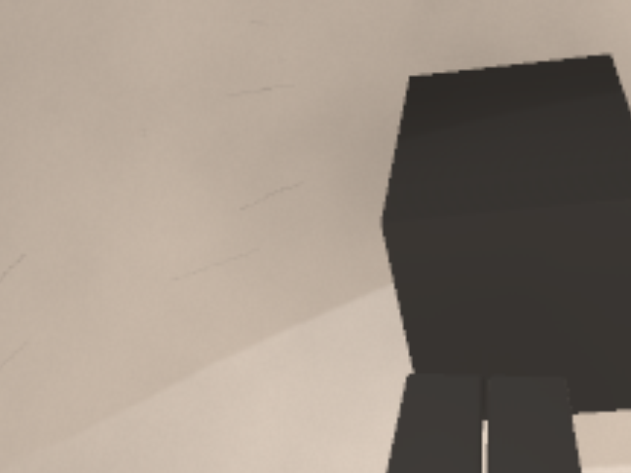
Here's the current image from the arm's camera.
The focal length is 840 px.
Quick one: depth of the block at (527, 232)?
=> around 11.2 centimetres
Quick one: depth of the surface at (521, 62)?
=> around 15.2 centimetres
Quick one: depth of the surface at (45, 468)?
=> around 13.9 centimetres
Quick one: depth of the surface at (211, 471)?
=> around 16.4 centimetres
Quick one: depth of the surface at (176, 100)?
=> around 14.4 centimetres
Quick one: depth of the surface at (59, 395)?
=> around 14.3 centimetres
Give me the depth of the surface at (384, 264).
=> around 17.9 centimetres
